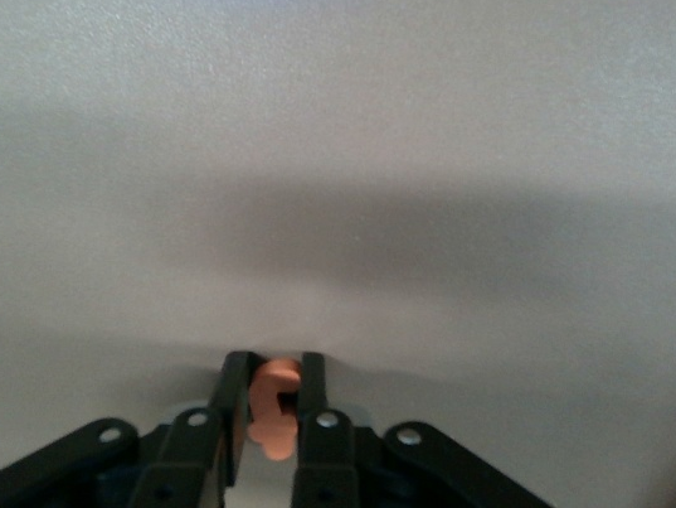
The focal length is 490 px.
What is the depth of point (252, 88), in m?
0.14
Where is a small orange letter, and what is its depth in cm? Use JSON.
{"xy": [272, 405], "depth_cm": 14.7}
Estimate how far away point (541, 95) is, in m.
0.14
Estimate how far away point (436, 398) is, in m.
0.16
